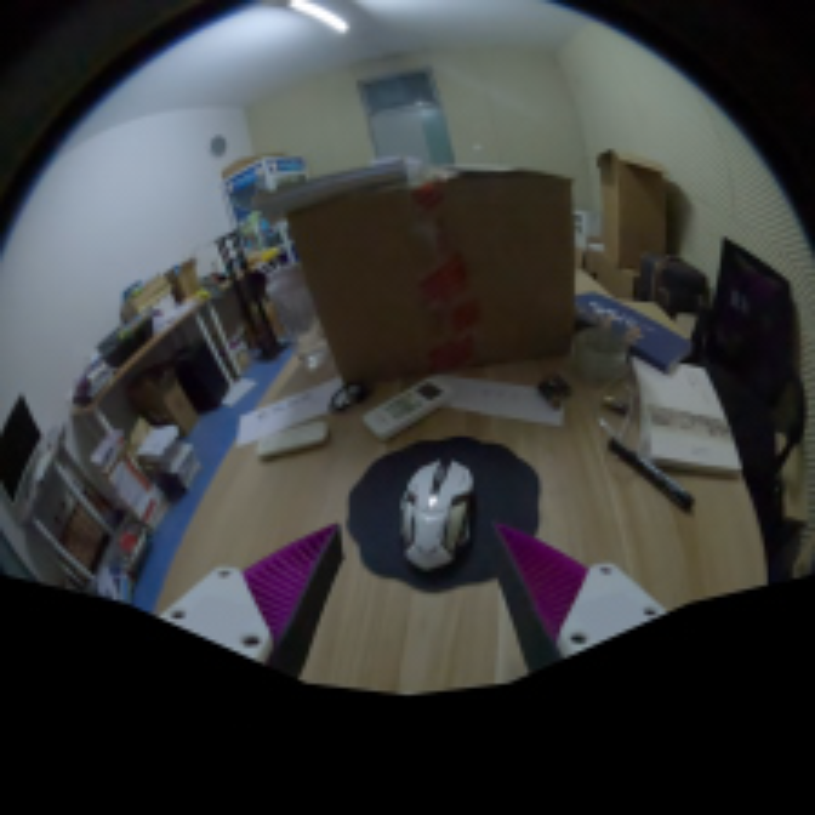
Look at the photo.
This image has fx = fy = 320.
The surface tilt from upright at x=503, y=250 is 1 deg.
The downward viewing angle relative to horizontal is 39 deg.
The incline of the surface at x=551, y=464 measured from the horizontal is 0 deg.
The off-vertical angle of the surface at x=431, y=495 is 80 deg.
